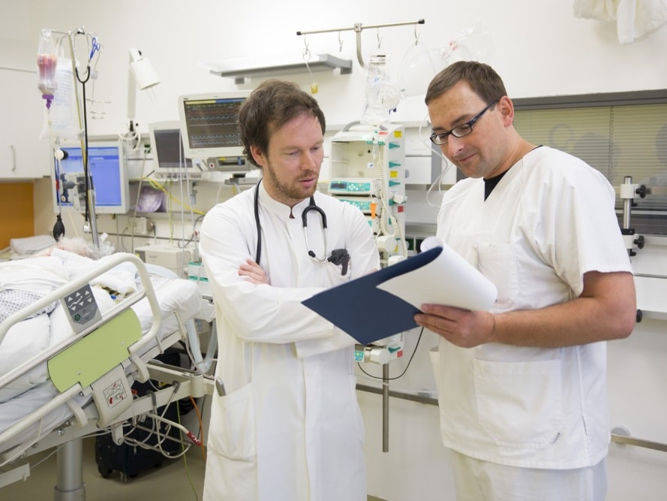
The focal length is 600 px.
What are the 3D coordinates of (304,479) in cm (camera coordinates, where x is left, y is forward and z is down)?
(7, 158, 60)

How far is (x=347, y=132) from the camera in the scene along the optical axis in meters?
2.52

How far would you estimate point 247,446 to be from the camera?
155cm

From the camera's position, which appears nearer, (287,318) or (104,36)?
(287,318)

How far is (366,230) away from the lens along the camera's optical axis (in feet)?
5.75

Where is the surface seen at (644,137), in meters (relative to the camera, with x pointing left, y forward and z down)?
(-1.21, 2.35, -0.44)

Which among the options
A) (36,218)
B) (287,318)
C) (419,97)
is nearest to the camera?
(287,318)

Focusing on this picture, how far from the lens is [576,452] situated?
1.26 meters

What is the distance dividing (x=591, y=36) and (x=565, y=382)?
1.62 meters

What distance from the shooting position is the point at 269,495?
5.17 ft

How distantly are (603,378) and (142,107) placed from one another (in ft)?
11.2

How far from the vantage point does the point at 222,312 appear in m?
1.62

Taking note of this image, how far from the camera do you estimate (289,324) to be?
1.50m

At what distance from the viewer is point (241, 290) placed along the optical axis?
1.48m

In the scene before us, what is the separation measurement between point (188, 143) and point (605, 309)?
2448mm

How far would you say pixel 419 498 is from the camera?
291 cm

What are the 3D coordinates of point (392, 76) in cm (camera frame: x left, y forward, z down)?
(-27, 280, -80)

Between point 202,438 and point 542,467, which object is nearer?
point 542,467

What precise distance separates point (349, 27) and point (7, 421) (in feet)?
7.39

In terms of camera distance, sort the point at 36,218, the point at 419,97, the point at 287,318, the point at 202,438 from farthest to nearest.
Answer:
the point at 36,218, the point at 202,438, the point at 419,97, the point at 287,318

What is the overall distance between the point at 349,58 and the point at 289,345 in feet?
6.07

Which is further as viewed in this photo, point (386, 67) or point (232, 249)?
point (386, 67)

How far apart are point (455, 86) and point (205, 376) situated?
1.77 m
